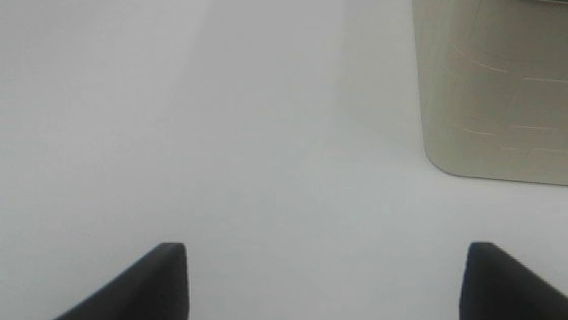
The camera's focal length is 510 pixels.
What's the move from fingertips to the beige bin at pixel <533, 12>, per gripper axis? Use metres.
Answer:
Right by 0.130 metres, up by 0.038 metres, forward by 0.213 metres.
